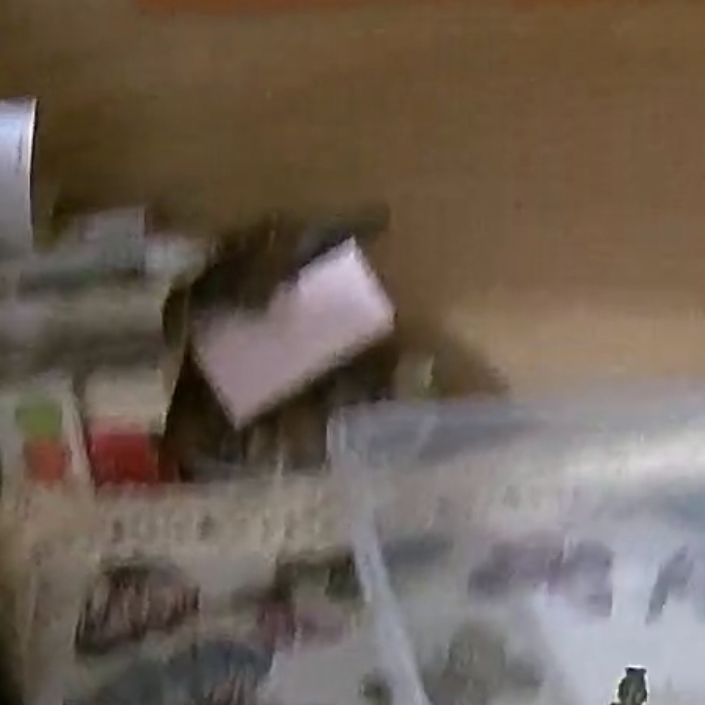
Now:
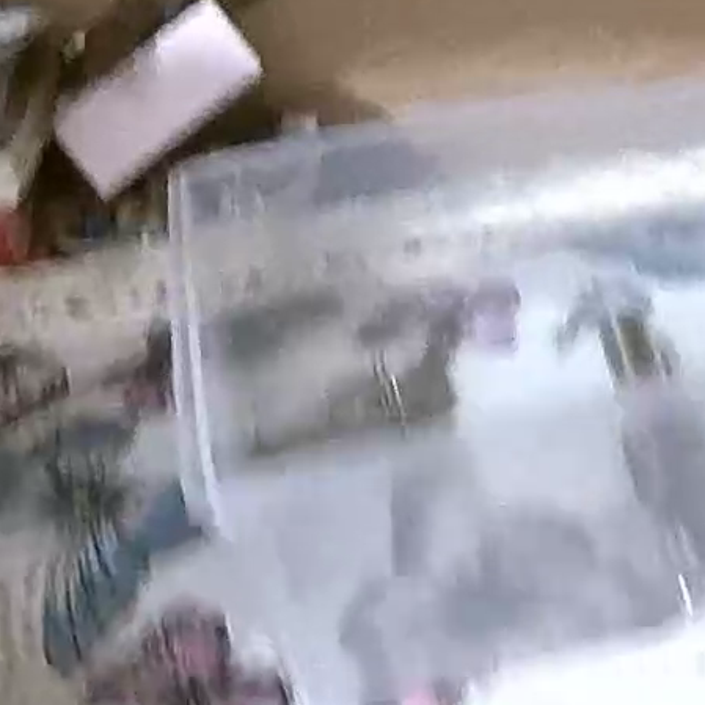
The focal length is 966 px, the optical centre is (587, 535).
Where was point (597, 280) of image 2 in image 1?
[684, 547]
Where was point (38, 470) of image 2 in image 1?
[178, 686]
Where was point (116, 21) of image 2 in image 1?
[261, 250]
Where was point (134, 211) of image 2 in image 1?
[265, 441]
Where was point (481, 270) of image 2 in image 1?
[577, 527]
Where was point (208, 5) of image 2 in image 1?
[350, 248]
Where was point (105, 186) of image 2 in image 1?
[240, 414]
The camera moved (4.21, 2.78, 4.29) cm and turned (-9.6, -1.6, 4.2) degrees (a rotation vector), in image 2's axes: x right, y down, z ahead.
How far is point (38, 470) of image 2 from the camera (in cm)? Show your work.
Match in image 1: (178, 686)
Lens distortion: too large to triangulate
Depth ≈ 25.3 cm
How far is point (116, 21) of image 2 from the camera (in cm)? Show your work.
Match in image 1: (261, 250)
Lens distortion: too large to triangulate
Depth ≈ 27.0 cm
